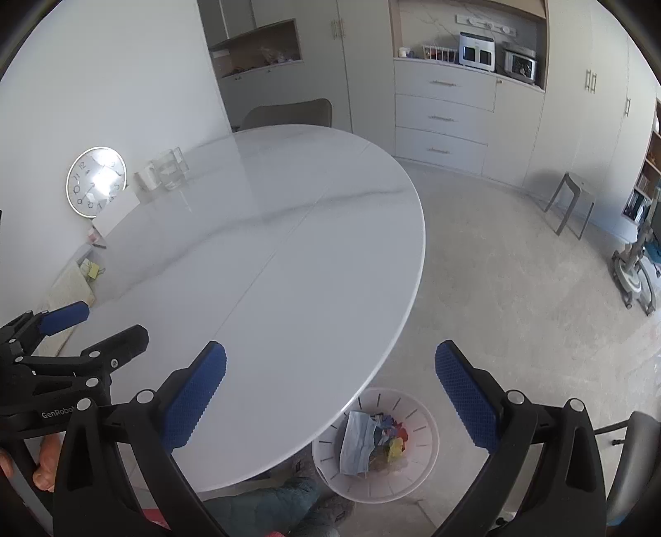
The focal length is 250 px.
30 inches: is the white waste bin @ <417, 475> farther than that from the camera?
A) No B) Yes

A)

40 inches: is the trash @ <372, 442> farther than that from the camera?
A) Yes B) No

B)

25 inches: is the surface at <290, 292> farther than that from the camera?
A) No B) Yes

A)

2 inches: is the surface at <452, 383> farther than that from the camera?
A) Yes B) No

A)

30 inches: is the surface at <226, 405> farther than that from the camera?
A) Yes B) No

B)

